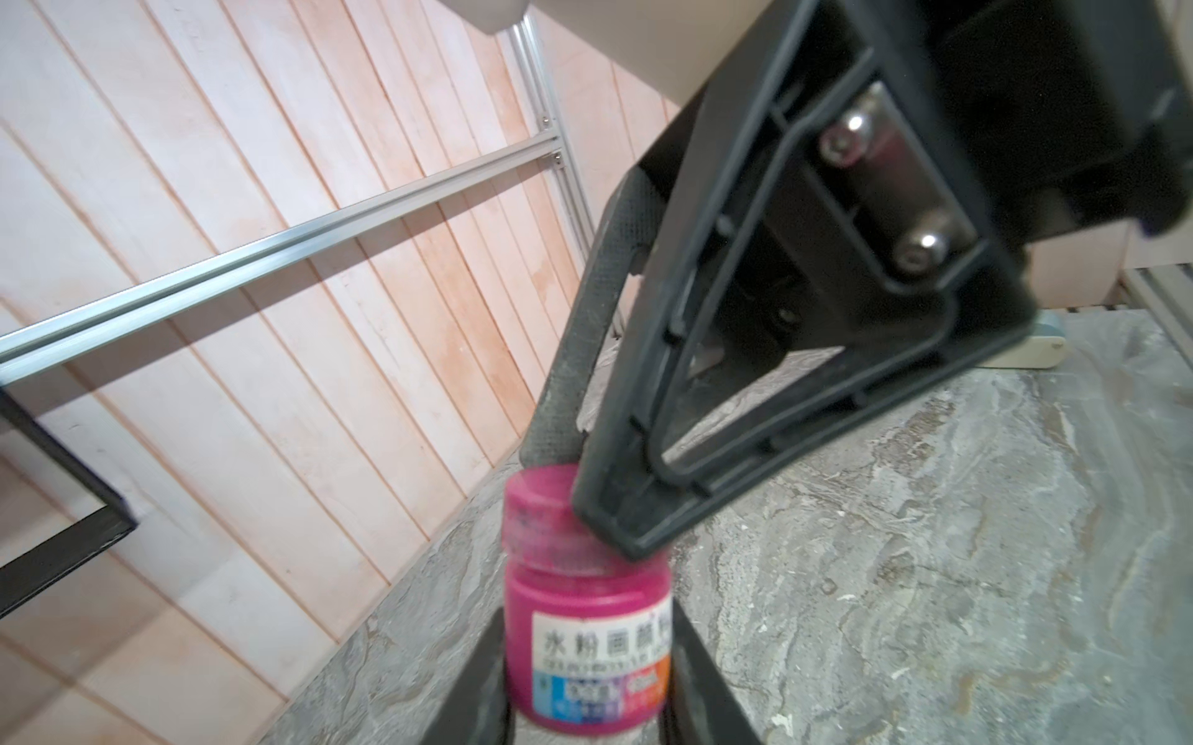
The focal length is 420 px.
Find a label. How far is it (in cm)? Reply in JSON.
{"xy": [601, 637], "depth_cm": 6.7}
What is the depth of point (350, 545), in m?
0.502
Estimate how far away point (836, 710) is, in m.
0.272
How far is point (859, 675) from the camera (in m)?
0.282
